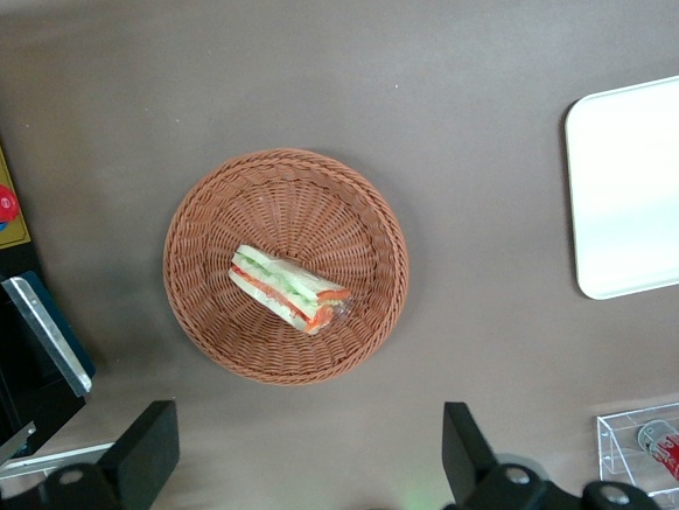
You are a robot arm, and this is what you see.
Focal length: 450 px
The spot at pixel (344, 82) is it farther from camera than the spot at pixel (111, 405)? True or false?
False
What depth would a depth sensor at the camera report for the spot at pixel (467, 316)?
From where the picture was taken, the spot at pixel (467, 316) is about 61.5 cm away.
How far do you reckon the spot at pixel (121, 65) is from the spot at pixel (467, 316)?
The spot at pixel (121, 65) and the spot at pixel (467, 316) sit about 53.5 cm from each other.
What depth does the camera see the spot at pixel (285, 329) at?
From the viewpoint of this photo, the spot at pixel (285, 329) is 60.4 cm away.
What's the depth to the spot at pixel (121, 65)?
From the lens, the spot at pixel (121, 65) is about 53.9 cm away.
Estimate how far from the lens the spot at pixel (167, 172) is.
Looking through the camera, the spot at pixel (167, 172) is about 56.7 cm away.
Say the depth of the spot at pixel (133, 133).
The camera is separated from the spot at pixel (133, 133) by 55.6 cm.
